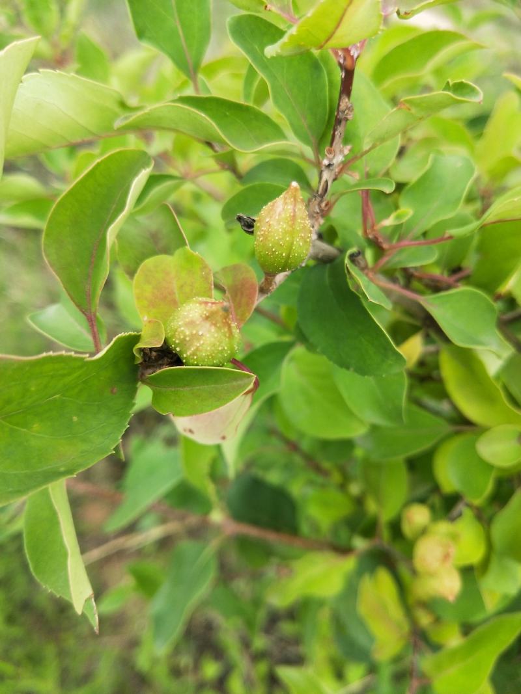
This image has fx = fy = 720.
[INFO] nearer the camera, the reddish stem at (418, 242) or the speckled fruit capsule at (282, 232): The speckled fruit capsule.
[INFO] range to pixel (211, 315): 0.108 m.
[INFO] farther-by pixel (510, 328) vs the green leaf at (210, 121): 0.055 m.
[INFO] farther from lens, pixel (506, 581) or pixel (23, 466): Pixel (506, 581).
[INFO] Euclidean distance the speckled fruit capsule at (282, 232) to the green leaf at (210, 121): 0.026 m.
